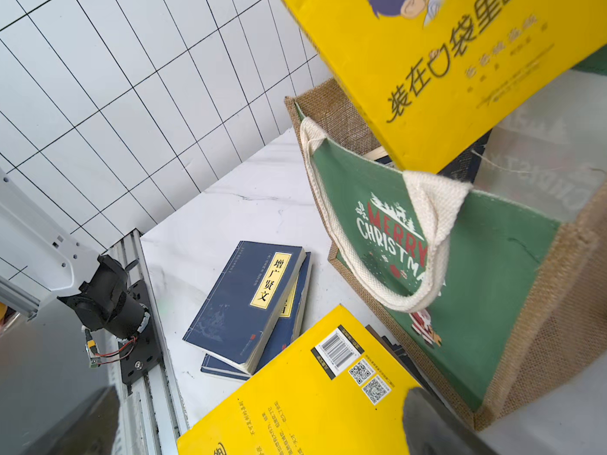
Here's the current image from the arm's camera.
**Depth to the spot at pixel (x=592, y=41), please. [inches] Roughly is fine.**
About 8 inches.

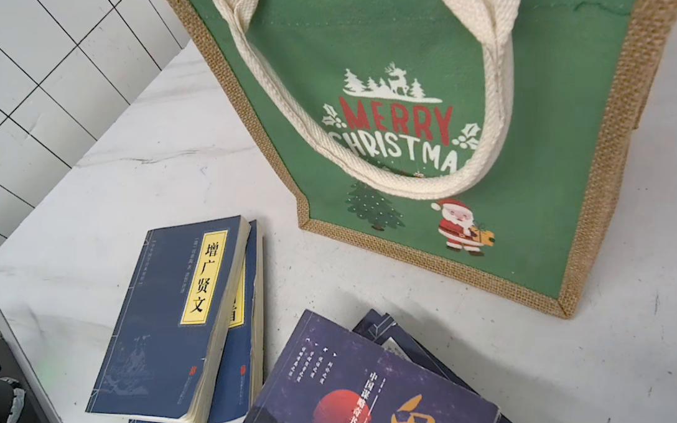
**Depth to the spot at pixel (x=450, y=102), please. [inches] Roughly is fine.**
About 9 inches.

